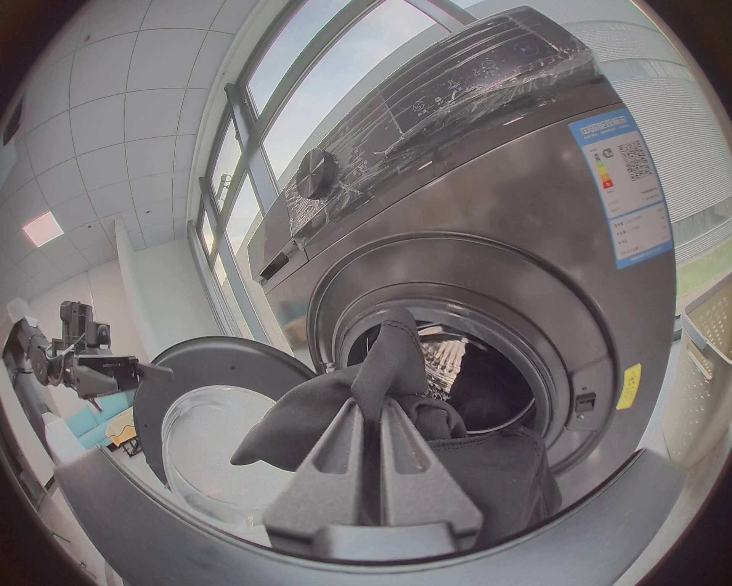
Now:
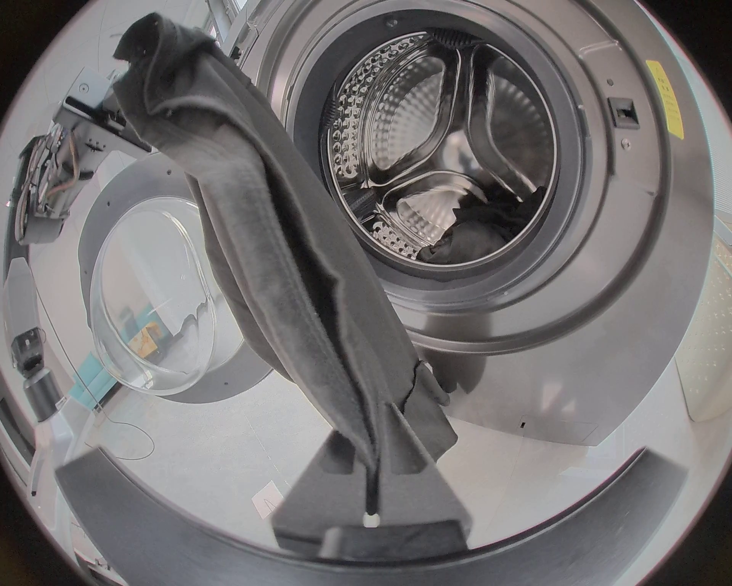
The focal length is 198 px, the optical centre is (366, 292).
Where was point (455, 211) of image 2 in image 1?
[464, 359]
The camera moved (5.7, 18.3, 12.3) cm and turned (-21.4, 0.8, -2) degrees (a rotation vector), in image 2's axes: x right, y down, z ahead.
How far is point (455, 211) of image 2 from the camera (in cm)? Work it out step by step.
Same point in image 1: (464, 359)
Lens distortion: too large to triangulate
Estimated depth ≈ 40.6 cm
